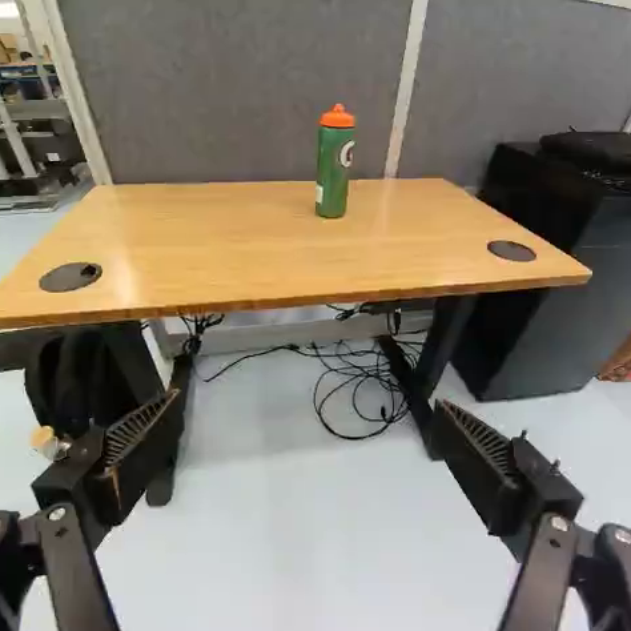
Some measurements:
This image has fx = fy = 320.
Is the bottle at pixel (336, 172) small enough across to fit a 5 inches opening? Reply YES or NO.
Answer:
YES
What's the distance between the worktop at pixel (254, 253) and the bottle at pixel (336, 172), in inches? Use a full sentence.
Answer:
The real-world distance between the worktop at pixel (254, 253) and the bottle at pixel (336, 172) is approximately 10.3 inches.
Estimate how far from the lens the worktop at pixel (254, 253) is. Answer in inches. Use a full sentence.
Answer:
From the look of it, the worktop at pixel (254, 253) is 23.3 inches from the camera.
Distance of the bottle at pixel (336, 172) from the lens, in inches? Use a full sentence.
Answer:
In this image, the depth of the bottle at pixel (336, 172) is roughly 26.3 inches.
